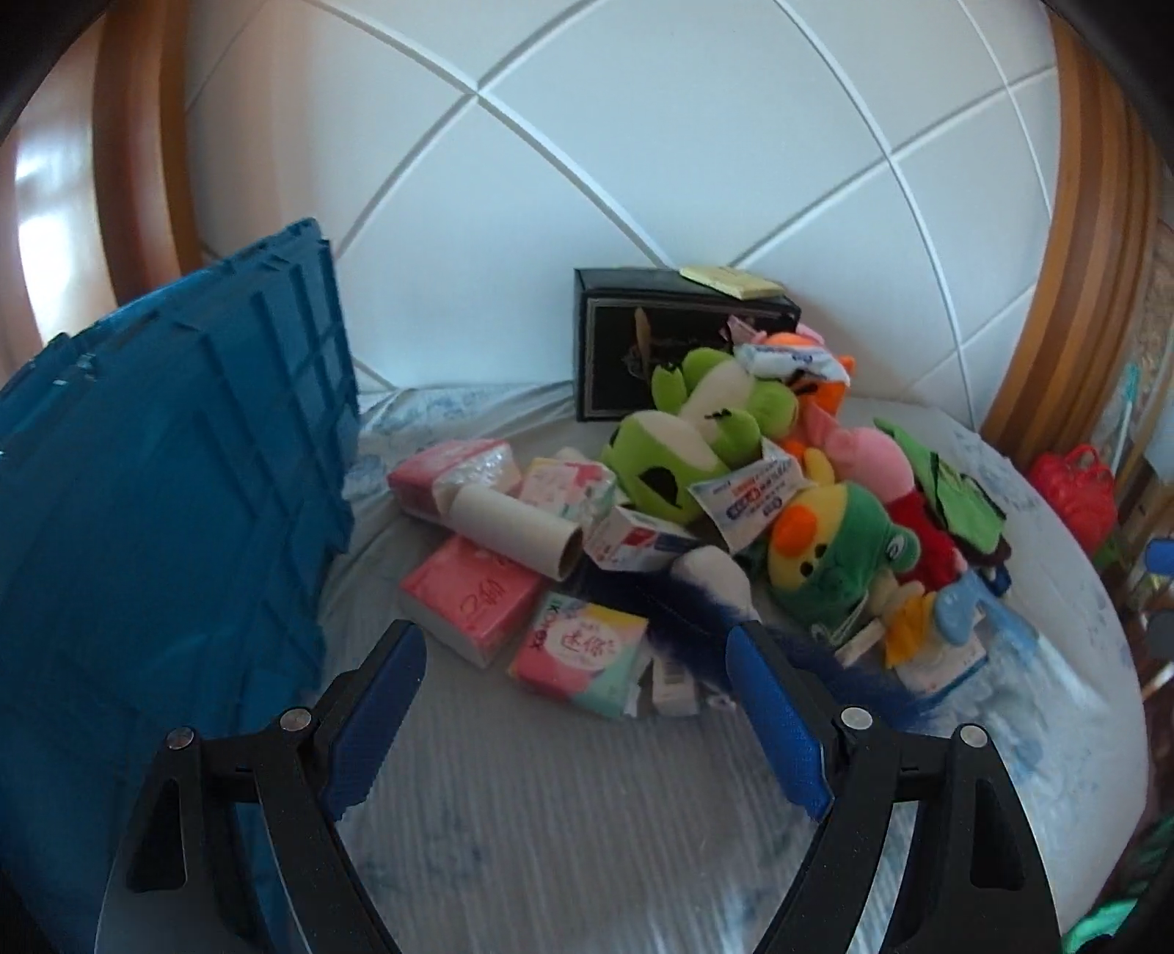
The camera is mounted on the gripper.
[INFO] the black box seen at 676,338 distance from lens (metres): 0.514
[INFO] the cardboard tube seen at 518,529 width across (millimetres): 44
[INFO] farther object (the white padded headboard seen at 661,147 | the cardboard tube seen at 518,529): white padded headboard
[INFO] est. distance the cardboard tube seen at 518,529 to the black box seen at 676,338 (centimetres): 32.3
